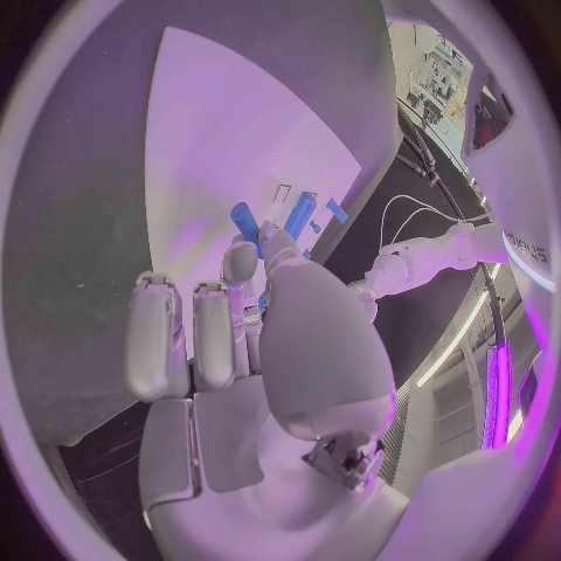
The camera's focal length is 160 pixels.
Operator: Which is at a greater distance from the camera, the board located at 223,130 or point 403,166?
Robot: Point 403,166.
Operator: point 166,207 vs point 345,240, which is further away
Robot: Point 345,240.
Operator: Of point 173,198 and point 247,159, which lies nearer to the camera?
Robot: Point 173,198.
